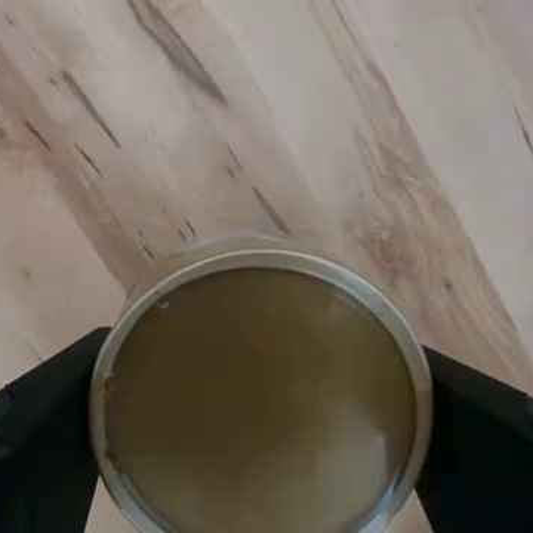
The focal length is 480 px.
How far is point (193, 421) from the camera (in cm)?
8.5
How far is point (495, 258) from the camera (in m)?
0.201
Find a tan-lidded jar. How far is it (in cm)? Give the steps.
Position in the image: (262, 391)
Edge pixels: (91, 384), (431, 384)
Apparent size = 431 - 91 = 340 px
Physical size ≈ 5.9 cm
Distance from the camera = focal length * physical size / apparent size = 480 * 5.9 / 340 = 8.3 cm
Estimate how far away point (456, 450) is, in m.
0.077
